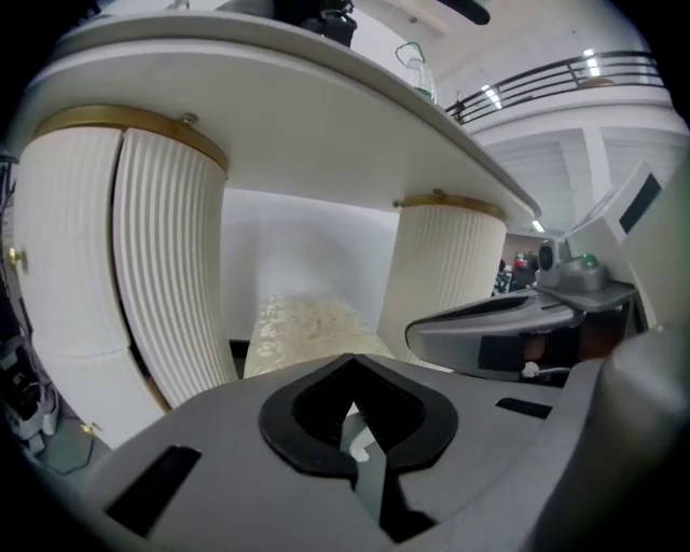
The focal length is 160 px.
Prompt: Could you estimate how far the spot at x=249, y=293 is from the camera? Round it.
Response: approx. 61 centimetres

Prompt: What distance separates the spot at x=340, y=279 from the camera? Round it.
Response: approx. 72 centimetres

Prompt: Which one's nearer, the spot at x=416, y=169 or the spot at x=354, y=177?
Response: the spot at x=416, y=169

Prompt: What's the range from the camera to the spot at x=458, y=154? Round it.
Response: approx. 15 centimetres

